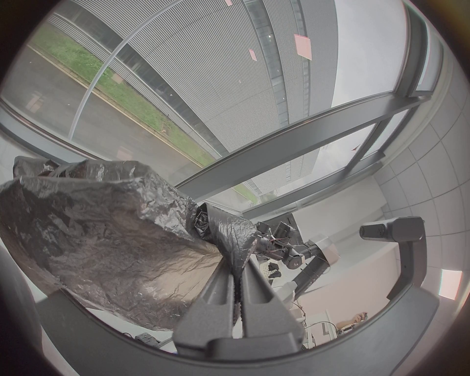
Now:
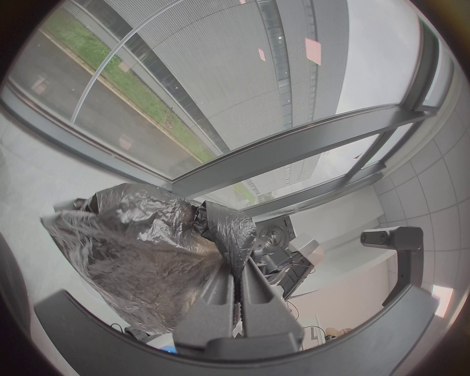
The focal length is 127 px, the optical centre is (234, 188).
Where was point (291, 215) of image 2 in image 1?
[293, 212]
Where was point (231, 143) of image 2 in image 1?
[230, 145]
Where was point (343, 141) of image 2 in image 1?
[340, 134]
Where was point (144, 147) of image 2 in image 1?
[143, 156]
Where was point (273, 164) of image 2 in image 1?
[273, 163]
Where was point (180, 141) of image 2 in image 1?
[178, 148]
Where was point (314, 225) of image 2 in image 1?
[318, 220]
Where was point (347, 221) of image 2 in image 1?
[351, 213]
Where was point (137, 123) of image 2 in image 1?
[135, 133]
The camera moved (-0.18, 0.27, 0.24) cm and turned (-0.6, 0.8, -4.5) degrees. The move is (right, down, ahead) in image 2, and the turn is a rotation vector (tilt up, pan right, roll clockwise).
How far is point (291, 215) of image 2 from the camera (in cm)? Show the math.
In image 1: (293, 212)
Lens distortion: small
With the camera's turn undone = (293, 212) rotated by (0.6, -0.8, 4.5) degrees = (289, 215)
Shift in x = 289 − 291 = -2 px, too small to triangulate
Depth by eye ≈ 218.1 cm
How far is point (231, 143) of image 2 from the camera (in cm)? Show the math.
In image 1: (230, 145)
Lens distortion: small
With the camera's turn undone = (230, 145) rotated by (0.6, -0.8, 4.5) degrees = (232, 143)
Shift in x = 232 − 231 = 1 px, too small to triangulate
Depth by eye ≈ 68.1 cm
